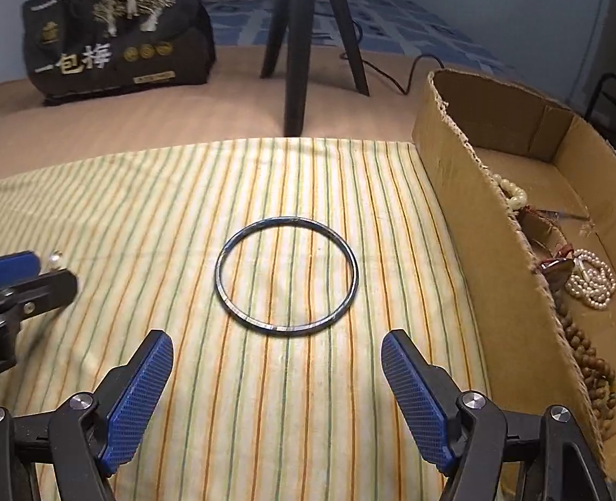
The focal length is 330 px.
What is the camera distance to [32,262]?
14.2 cm

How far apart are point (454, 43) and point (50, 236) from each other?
2.656ft

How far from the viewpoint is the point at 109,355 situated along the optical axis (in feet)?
0.406

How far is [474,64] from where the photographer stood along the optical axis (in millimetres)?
478

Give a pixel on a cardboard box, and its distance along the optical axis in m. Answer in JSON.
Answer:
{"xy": [487, 190], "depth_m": 0.123}

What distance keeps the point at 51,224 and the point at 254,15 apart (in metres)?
0.660

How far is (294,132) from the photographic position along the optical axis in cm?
25.1

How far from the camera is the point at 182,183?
195 mm

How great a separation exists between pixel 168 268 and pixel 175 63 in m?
0.245

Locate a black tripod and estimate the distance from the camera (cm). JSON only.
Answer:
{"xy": [305, 34], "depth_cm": 21.4}

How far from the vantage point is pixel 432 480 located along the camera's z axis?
0.101 meters

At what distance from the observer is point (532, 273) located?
94mm

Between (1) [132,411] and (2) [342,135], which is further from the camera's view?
(2) [342,135]

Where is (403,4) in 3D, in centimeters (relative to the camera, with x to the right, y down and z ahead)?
(37.8, -90.1, 93.8)

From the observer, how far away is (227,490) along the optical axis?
0.096 m

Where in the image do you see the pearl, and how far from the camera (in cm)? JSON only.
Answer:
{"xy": [53, 258], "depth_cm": 15.2}

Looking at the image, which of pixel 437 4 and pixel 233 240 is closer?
pixel 233 240

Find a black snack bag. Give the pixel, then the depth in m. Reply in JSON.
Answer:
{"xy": [118, 34], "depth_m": 0.247}

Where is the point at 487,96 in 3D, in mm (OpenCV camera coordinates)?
(144, -118, 212)

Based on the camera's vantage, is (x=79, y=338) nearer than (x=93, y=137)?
Yes

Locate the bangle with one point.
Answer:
(287, 274)

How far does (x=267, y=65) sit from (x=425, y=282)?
0.929ft
